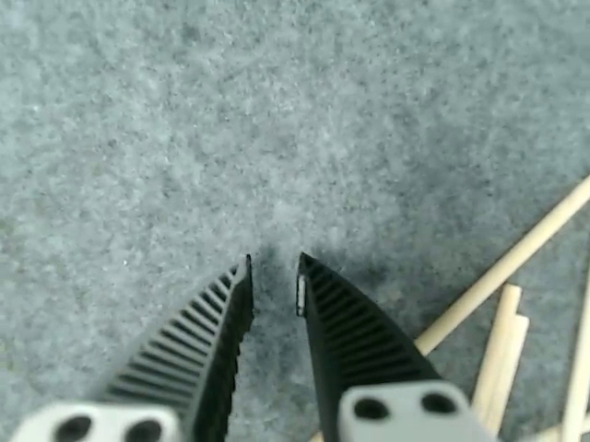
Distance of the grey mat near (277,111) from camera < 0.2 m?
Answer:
Yes
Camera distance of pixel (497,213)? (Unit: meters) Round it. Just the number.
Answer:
0.14
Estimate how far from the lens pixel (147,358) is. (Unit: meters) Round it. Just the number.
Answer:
0.09
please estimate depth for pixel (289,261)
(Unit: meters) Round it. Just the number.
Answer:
0.14
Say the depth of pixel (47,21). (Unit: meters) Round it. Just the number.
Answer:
0.13
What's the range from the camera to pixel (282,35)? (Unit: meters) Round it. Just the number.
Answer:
0.14
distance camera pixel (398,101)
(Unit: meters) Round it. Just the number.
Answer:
0.14
